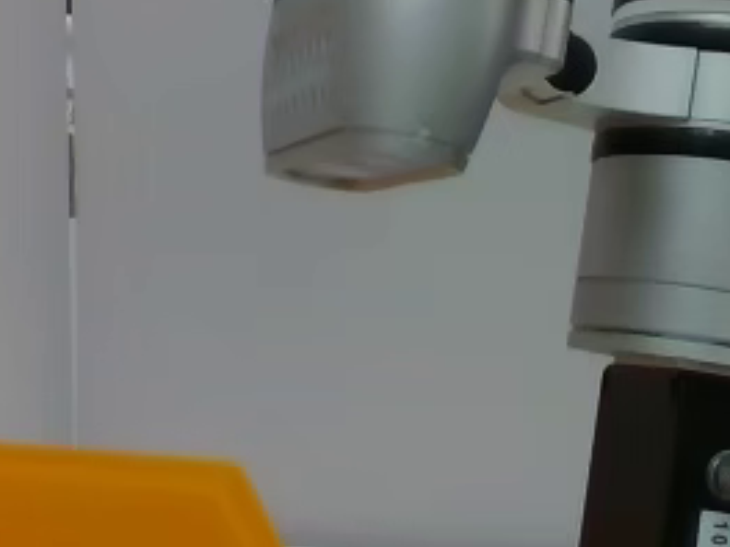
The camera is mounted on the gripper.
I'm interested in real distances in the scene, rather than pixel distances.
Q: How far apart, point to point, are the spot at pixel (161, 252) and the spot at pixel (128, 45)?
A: Roughly 111 millimetres
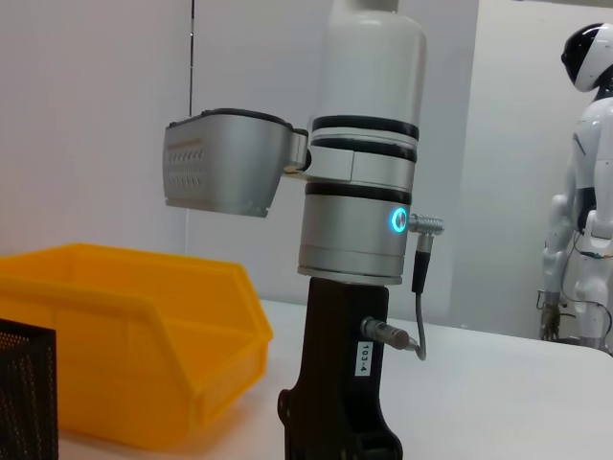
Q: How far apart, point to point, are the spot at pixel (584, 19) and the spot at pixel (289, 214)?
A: Roughly 2039 millimetres
